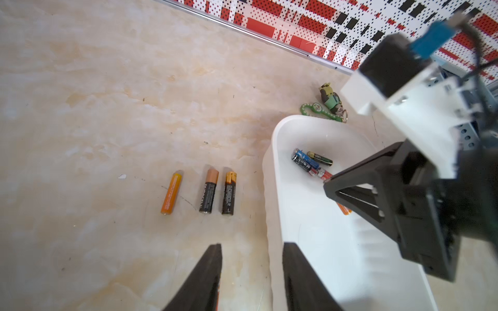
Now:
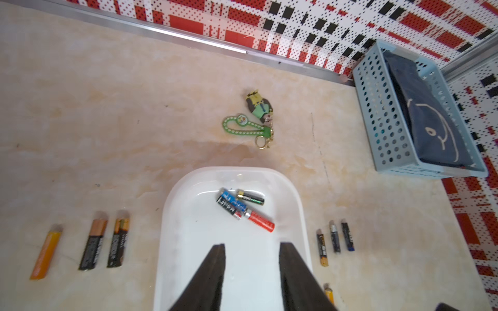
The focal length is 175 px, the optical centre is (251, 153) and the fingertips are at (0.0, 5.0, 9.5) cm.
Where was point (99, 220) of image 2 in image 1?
[213, 170]
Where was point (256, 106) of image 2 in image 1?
[329, 96]
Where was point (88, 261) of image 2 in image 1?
[209, 204]
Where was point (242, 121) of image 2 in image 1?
[317, 108]
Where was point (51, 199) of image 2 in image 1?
[170, 148]
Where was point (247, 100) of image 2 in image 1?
[321, 91]
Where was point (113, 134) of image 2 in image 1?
[215, 102]
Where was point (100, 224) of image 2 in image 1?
[215, 173]
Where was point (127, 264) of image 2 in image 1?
[235, 216]
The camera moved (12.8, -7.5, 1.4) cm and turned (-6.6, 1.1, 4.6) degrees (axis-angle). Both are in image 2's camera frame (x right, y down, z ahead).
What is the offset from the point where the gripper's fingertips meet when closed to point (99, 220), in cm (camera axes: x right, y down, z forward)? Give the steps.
Same point in image 1: (213, 170)
Lens distortion: small
Corrected for the turn = (213, 170) rotated by (6.6, -1.1, -4.6) degrees = (210, 153)
Parallax in x = 210 - 99 = 111 px
Pixels from centre = 210 - 251 = -41 px
Depth = (focal length * move right - pixels from centre * move ahead) / parallax = (175 * 12.8 - (-41) * 1.4) / 111 = (2240 - (-57.4)) / 111 = 2297.4 / 111 = 20.7 cm
Right of the camera ~ -18.0 cm
Down from the camera ~ 7.5 cm
From the fingertips = (right, down, depth) - fingertips = (-18.0, 7.5, 20.7) - (0.0, 5.0, 9.5) = (-18.0, 2.5, 11.2) cm
Would closing now pinch that exact spot? no
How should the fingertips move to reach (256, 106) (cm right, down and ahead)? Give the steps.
Same point in image 1: (329, 96)
Lens distortion: small
Corrected for the turn = (329, 96) rotated by (6.6, -1.1, -4.6) degrees = (323, 67)
Parallax in x = 323 - 256 = 67 px
Pixels from centre = 323 - 251 = 72 px
Depth = (focal length * move right - pixels from centre * move ahead) / parallax = (175 * 12.8 - 72 * 1.4) / 67 = (2240 - 100.8) / 67 = 2139.2 / 67 = 31.9 cm
Right of the camera ~ 0.9 cm
Down from the camera ~ -8.1 cm
From the fingertips = (right, down, depth) - fingertips = (0.9, -8.1, 31.9) - (0.0, 5.0, 9.5) = (0.9, -13.1, 22.4) cm
Would closing now pinch that exact spot? no
